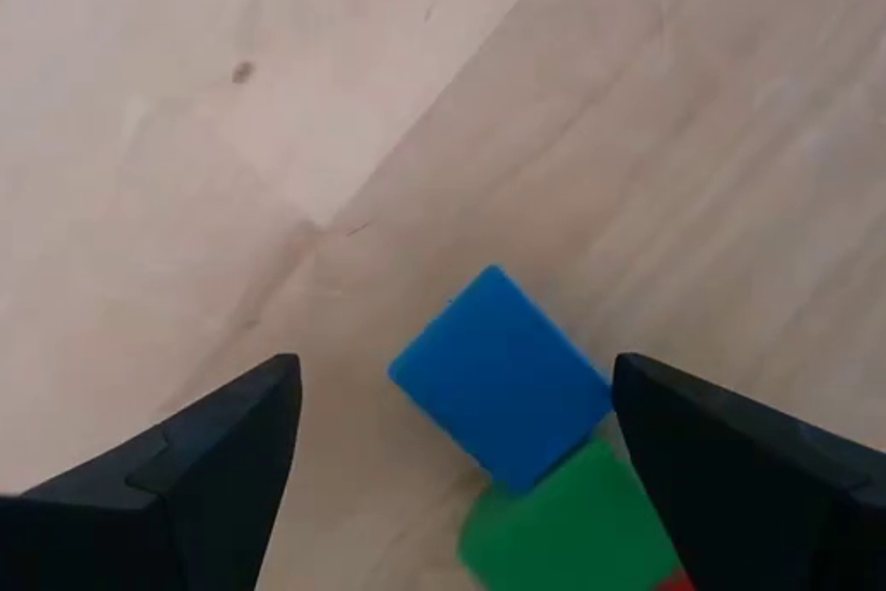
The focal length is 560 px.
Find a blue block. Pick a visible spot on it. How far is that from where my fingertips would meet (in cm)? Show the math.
Where the fingertips would meet: at (453, 385), depth ≈ 11.0 cm
Blue block: at (493, 370), depth ≈ 11.1 cm
Ahead = object depth − fingertip depth = 11.1 − 11.0 = 0.1 cm
Right of the fingertips ≈ 0.8 cm
Down from the fingertips ≈ -0.3 cm
Straight-line distance = √(ahead² + right² + down²) = √(0.1² + 0.8² + (-0.3)²) = 0.9 cm
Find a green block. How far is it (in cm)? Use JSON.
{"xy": [574, 538], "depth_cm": 11.0}
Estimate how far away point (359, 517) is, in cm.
13.4
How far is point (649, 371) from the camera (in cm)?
9.3
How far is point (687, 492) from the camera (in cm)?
8.2
